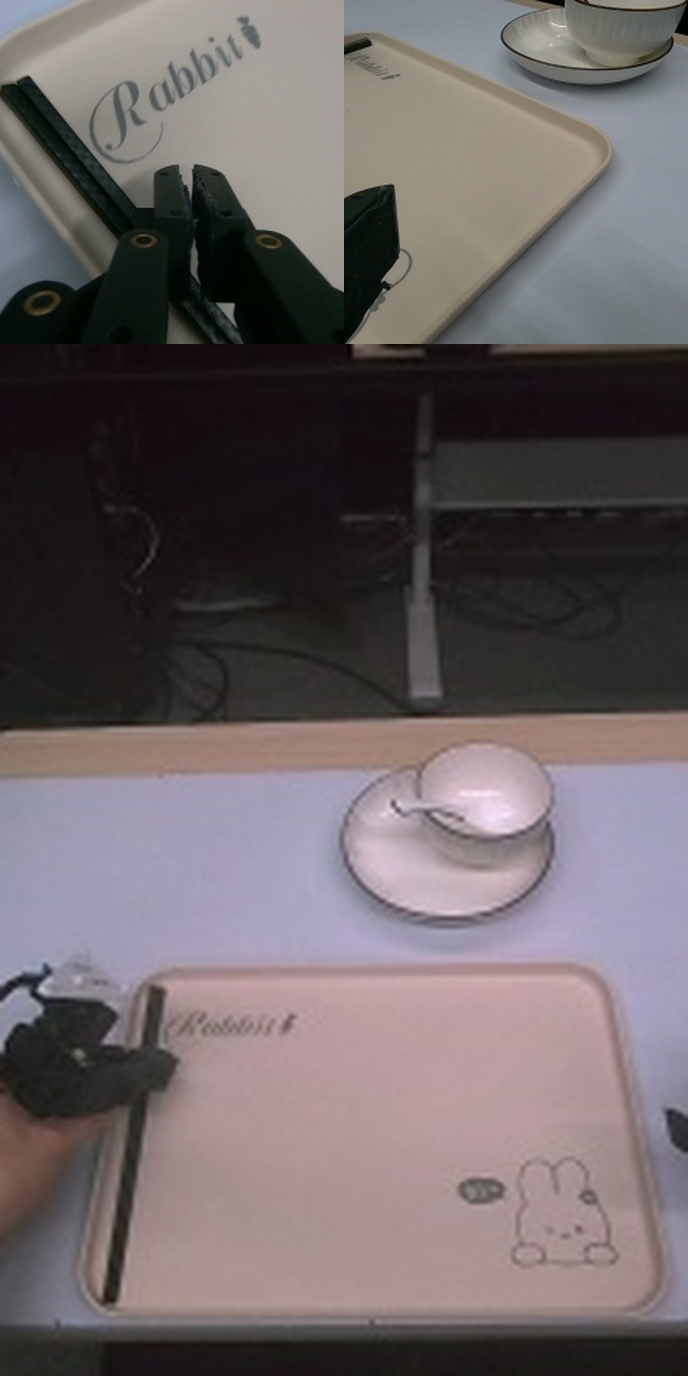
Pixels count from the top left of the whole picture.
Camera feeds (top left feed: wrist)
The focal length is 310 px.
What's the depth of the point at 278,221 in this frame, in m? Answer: 0.125 meters
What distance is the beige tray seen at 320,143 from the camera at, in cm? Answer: 14.2 centimeters
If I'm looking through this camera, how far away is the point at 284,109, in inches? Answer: 5.7 inches
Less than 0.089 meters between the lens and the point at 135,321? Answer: yep
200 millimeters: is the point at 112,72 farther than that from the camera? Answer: nope
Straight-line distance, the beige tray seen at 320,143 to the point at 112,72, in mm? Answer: 99 millimeters
